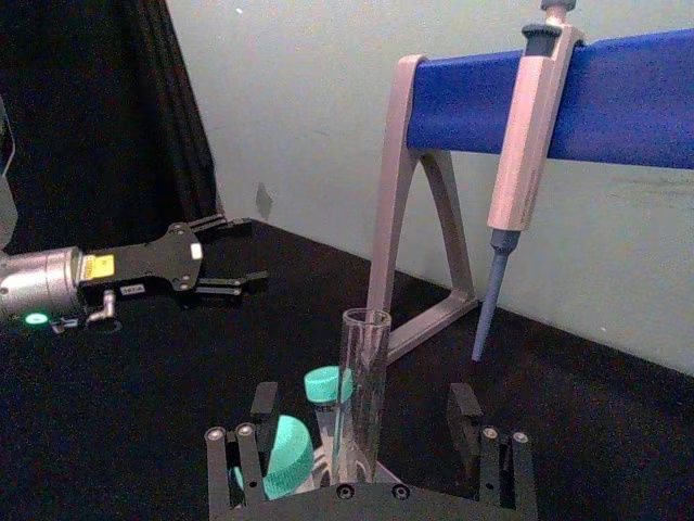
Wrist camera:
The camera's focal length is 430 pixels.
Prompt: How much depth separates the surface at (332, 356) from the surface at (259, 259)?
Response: 26.1 cm

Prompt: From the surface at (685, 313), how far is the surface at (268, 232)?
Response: 64.4 cm

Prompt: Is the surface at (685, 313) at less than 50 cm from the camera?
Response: yes

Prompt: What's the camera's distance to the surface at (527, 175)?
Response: 25.7 cm

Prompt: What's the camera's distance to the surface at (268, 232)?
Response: 82.2 cm

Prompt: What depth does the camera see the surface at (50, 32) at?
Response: 75.9 cm

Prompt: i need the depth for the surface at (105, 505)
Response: 30.0 cm

